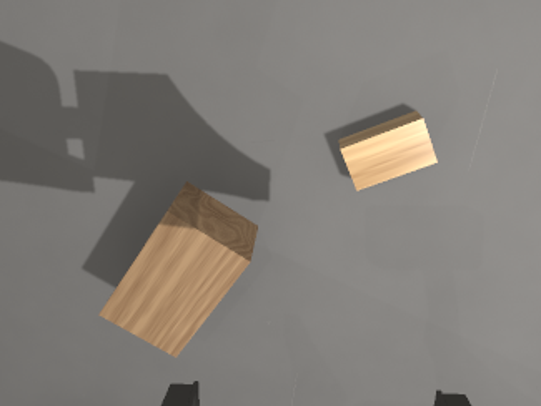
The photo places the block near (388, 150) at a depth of 22.0 cm.
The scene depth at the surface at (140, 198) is 25.9 cm.
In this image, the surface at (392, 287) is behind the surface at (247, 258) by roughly 4.2 cm.
